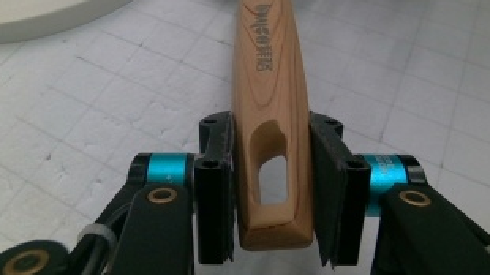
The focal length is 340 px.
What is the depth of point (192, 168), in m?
0.077
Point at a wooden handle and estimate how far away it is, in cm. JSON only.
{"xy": [269, 105], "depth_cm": 9.1}
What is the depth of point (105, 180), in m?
0.135
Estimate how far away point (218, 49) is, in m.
0.166
